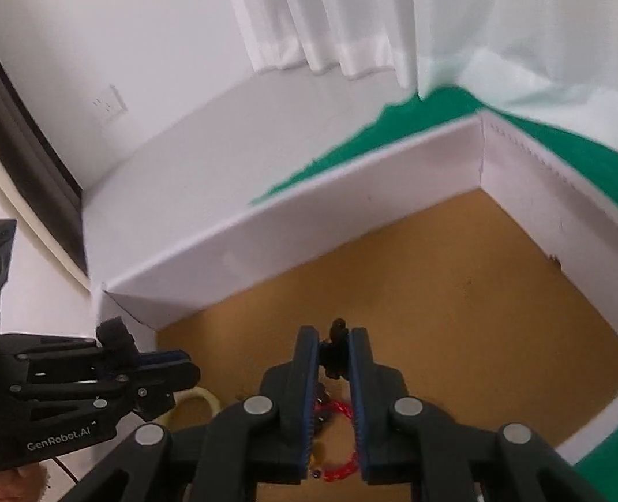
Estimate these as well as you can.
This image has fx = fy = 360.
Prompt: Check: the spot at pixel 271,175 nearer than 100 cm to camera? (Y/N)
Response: Y

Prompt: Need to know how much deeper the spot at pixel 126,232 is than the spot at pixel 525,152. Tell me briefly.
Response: Around 30.3 cm, I think.

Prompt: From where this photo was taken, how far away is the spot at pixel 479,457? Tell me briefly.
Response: I'd estimate 6.1 cm.

